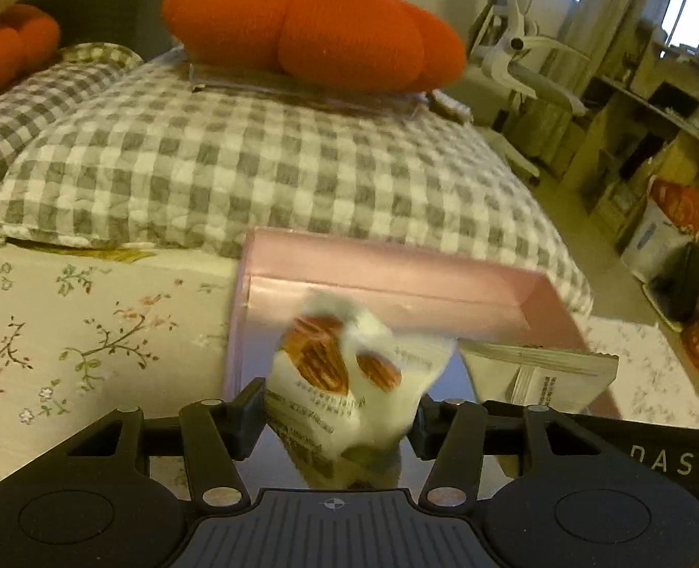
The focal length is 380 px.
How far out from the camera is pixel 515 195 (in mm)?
359

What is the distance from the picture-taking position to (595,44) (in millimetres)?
1482

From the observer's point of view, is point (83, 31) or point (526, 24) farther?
point (526, 24)

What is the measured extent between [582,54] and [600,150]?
891 mm

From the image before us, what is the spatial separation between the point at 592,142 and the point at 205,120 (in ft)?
7.244

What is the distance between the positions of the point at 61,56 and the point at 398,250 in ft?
1.929

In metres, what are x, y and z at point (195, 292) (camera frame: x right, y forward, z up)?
(-0.104, 0.245, -0.006)

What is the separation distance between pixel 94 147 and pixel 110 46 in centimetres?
36.7

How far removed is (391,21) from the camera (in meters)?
0.309

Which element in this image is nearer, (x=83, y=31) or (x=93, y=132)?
(x=93, y=132)

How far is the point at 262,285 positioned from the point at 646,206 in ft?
5.791

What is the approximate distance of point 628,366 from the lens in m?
0.333

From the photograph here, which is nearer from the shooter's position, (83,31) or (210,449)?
(210,449)

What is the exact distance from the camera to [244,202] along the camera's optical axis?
26.2 cm

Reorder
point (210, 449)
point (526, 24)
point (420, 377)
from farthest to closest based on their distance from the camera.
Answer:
point (526, 24), point (420, 377), point (210, 449)

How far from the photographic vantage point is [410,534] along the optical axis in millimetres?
50

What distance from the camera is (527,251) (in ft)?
1.076

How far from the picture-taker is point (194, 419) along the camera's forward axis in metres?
0.085

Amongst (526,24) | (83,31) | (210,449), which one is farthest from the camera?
(526,24)

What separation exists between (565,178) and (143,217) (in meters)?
2.261

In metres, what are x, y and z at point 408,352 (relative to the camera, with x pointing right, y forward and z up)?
(0.017, 0.110, -0.020)

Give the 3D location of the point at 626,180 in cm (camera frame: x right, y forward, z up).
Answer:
(132.7, 143.4, 50.0)

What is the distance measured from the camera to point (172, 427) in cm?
8.5
